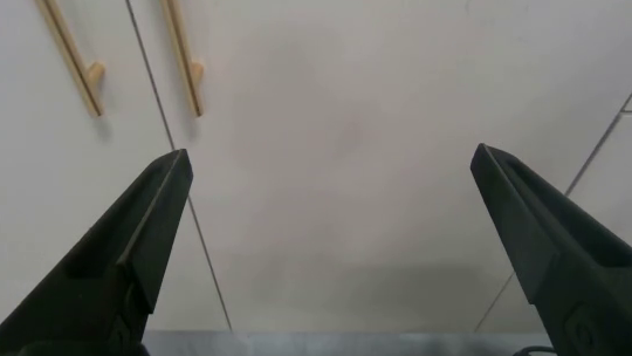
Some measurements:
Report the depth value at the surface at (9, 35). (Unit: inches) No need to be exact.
10 inches
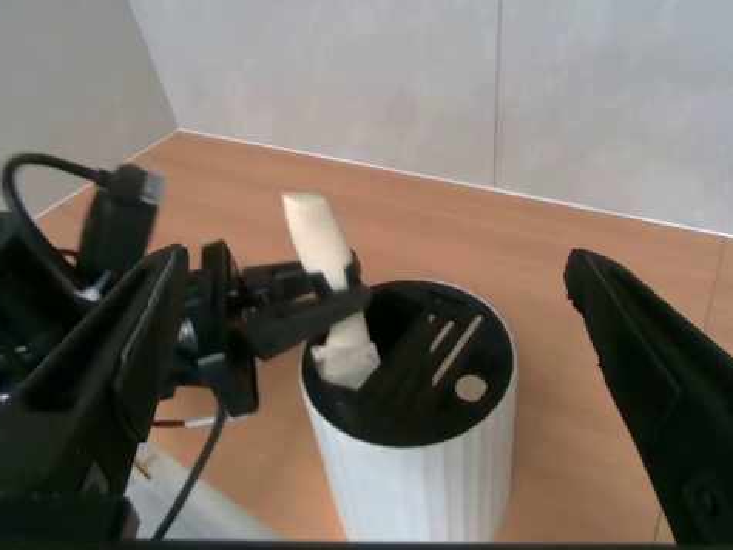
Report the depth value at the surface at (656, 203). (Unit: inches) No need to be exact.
26 inches
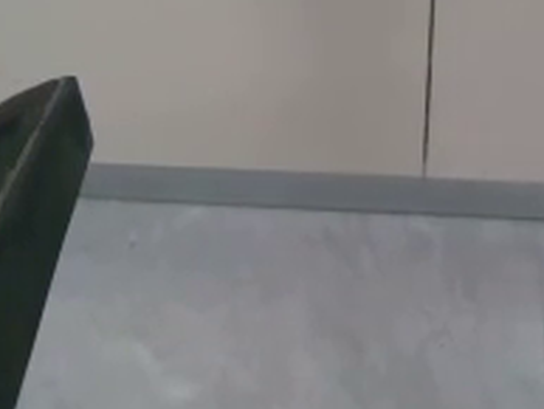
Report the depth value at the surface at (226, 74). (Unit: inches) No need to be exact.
31 inches
